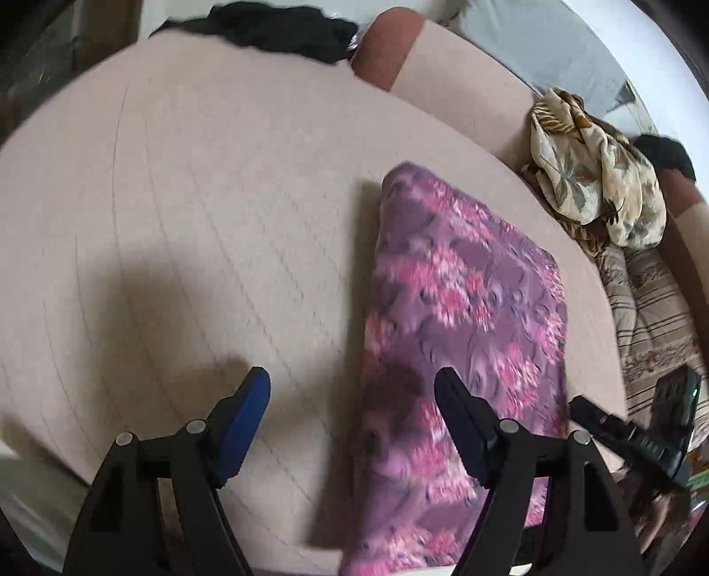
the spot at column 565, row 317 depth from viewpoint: 0.232 m
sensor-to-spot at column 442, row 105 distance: 0.455 m
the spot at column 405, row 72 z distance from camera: 0.407 m
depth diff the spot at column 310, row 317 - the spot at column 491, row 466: 0.104 m
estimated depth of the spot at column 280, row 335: 0.155 m
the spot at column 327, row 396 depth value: 0.149 m
